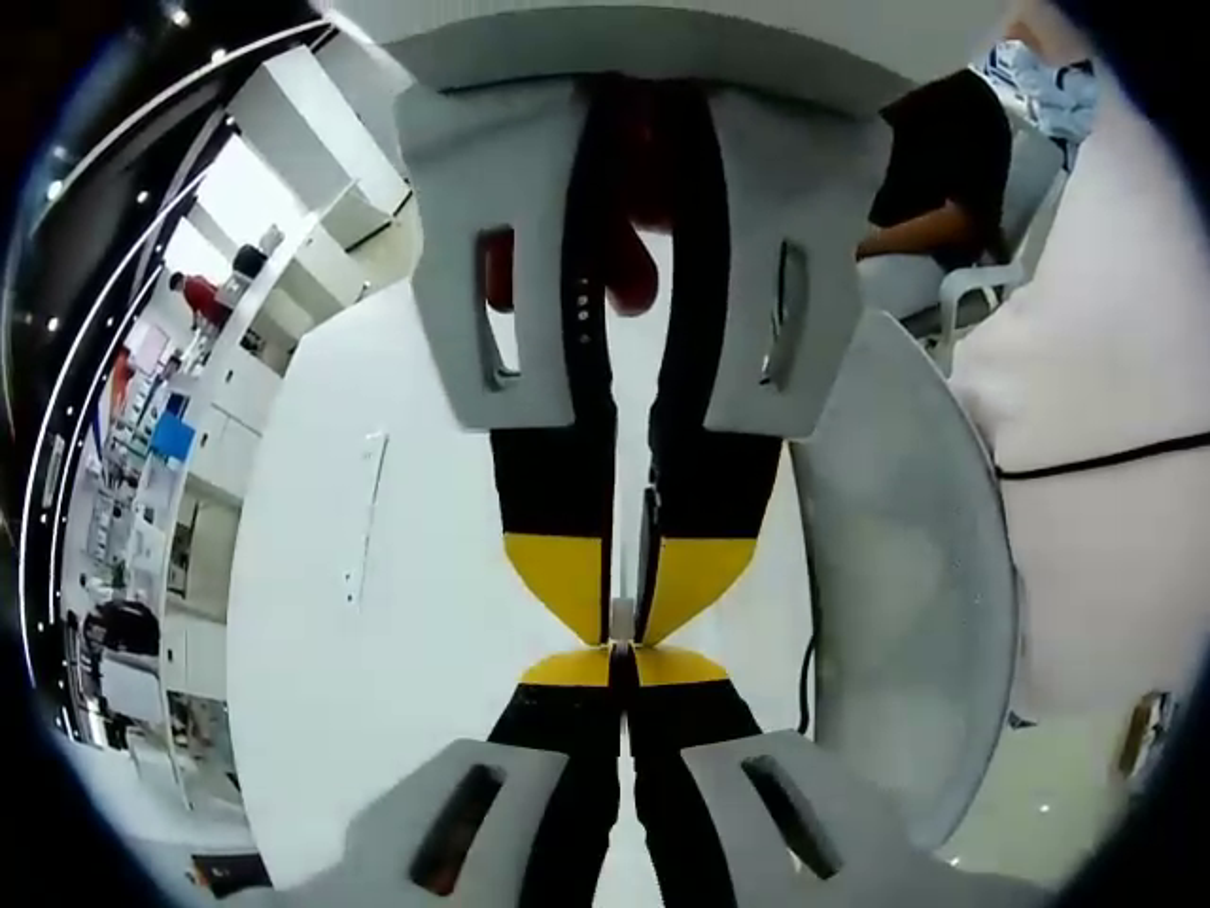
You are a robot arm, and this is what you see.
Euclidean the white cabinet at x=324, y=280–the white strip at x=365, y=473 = 105 inches
